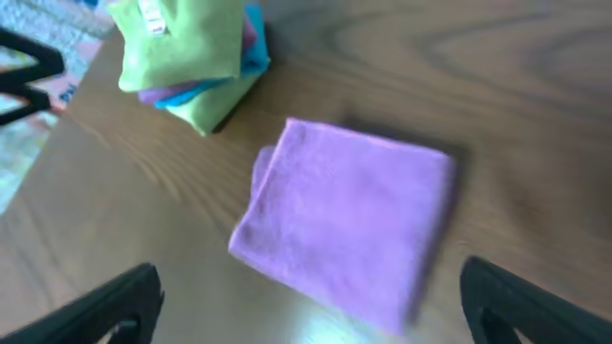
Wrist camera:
Edge to edge, the purple cloth at (335, 233) spans 15.2 cm.
In camera coordinates, the blue cloth at (255, 60) has a depth of 36.1 cm.
